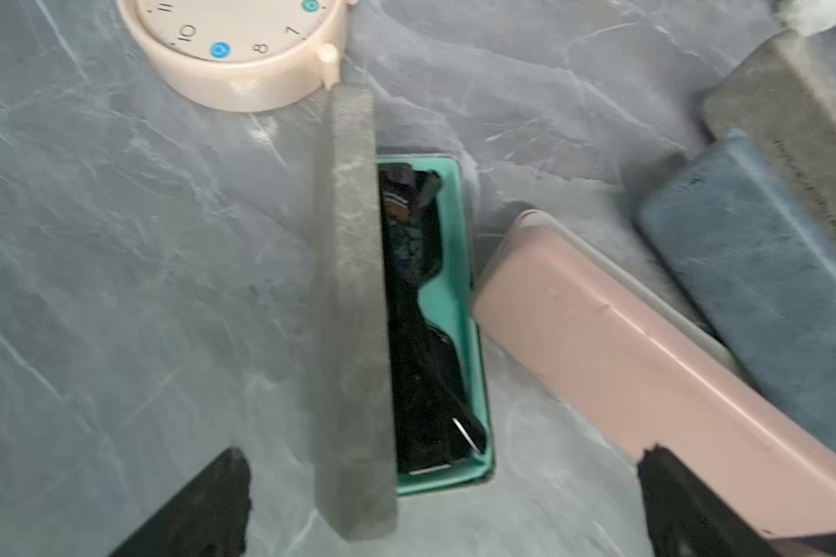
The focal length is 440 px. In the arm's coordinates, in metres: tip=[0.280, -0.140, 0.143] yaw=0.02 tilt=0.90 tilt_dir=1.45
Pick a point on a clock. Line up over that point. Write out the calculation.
Clock: at (237, 2)
Where the gripper would land: (413, 447)
Offset right in the picture ≈ -0.111 m
Offset up in the picture ≈ 0.220 m
Picture right, in the arm's axes = (cos(yaw), sin(yaw)) = (cos(0.02), sin(0.02)) = (1.000, 0.020)
Picture up, in the arm's axes = (-sin(yaw), cos(yaw)) = (-0.020, 1.000)
Move = offset right · picture right + offset up · picture up = -0.111 · (1.000, 0.020) + 0.220 · (-0.020, 1.000) = (-0.115, 0.218) m
Target = tip + move = (0.280, -0.140) + (-0.115, 0.218) = (0.165, 0.078) m
Length of the move = √((-0.115)² + 0.218²) = 0.246 m
Lined up to begin with (within 0.02 m)? 0.246 ≥ 0.02, so no
